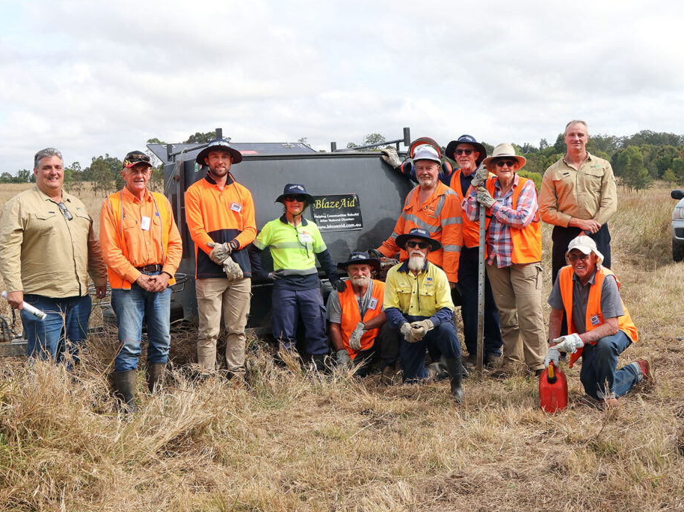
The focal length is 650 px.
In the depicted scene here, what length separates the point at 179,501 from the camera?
3.56 m

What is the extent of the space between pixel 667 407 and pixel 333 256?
327 centimetres

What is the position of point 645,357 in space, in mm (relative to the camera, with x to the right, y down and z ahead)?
(2994, 999, 6489)

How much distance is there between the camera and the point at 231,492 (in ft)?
11.9

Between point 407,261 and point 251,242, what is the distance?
1.42m

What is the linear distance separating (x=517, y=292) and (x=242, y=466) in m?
3.09

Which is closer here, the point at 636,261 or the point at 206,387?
the point at 206,387

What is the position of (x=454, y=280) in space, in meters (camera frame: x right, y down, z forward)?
(1.07, 0.23, 6.23)

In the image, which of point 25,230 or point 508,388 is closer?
point 25,230

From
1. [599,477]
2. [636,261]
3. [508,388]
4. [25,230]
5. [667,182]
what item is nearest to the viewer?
[599,477]

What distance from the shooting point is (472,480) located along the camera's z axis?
12.8 feet

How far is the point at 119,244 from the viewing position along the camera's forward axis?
5054mm

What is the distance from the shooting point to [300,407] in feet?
17.1

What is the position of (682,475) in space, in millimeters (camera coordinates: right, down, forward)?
(1969, 1271, 3812)

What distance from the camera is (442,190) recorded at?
625cm

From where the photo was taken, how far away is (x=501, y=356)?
659cm

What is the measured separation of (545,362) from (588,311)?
0.60 meters

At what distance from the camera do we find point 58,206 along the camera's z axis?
4.91 metres

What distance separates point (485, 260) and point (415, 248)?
0.75 metres

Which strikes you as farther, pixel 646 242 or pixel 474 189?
pixel 646 242

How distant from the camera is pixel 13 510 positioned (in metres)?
3.34

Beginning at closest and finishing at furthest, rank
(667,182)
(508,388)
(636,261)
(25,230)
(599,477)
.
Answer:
(599,477)
(25,230)
(508,388)
(636,261)
(667,182)

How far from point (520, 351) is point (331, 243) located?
7.03 ft
